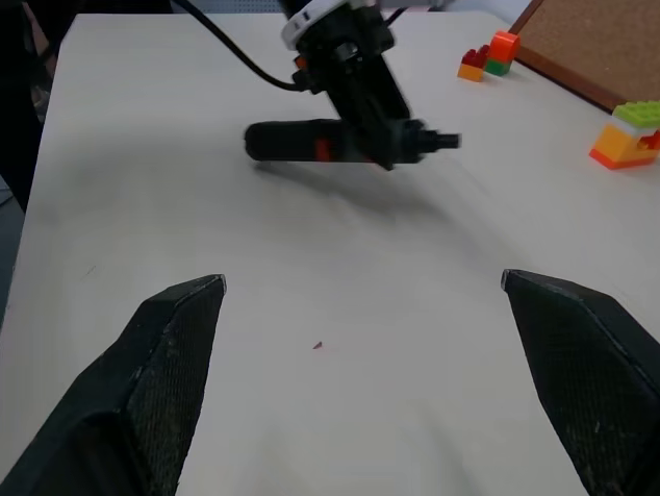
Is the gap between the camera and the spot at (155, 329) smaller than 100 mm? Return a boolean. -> True
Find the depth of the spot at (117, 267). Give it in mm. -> 263 mm.
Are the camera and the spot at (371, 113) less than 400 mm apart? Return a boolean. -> True
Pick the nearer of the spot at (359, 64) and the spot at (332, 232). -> The spot at (359, 64).
